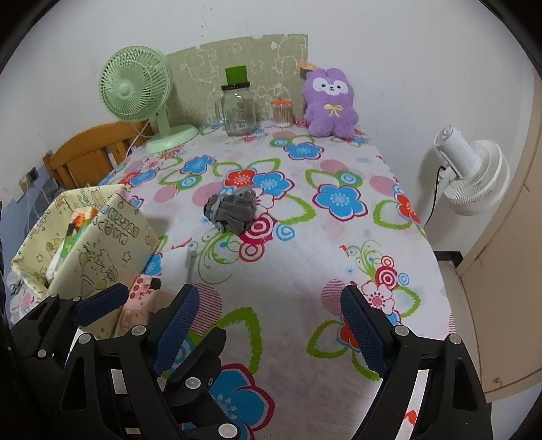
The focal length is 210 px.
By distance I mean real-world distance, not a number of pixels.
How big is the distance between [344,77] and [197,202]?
0.50 meters

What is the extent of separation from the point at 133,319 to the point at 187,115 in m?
0.66

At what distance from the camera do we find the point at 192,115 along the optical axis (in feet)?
1.95

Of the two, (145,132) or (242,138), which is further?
(145,132)

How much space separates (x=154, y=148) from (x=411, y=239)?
638mm

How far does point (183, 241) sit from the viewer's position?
0.26 metres

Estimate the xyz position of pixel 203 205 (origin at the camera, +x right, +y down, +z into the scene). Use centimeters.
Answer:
(-10.0, -4.0, 30.5)

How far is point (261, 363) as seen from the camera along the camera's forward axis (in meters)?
0.15

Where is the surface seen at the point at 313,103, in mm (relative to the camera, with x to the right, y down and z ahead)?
(110, -318, 440)

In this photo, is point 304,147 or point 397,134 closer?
point 304,147

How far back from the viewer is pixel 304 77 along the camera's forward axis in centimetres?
47.9

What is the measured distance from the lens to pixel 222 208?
0.24 metres

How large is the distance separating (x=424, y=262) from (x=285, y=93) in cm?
57.2

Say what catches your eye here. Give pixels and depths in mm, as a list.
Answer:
- flower-print tablecloth [339,278]: 206 mm

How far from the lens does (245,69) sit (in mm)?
387

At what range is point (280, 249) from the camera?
0.24 meters

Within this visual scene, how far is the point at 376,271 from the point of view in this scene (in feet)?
0.68

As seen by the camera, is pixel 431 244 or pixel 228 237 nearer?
pixel 228 237
